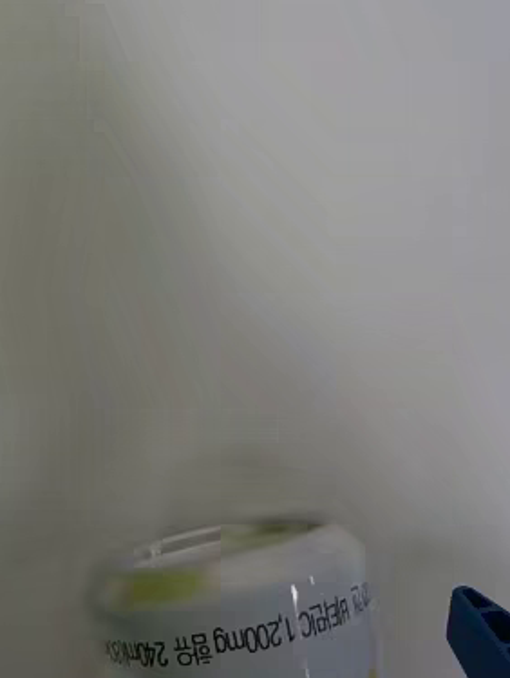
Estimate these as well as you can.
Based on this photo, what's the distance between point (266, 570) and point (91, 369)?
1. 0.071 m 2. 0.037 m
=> 1
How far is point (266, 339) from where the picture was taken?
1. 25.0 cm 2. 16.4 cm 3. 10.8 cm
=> 2
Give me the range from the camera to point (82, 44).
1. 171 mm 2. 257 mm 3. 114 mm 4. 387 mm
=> 1
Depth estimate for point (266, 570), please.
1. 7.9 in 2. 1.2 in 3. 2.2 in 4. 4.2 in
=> 4
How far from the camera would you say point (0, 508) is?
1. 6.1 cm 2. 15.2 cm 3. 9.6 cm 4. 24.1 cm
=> 2
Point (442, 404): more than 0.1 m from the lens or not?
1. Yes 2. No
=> 1
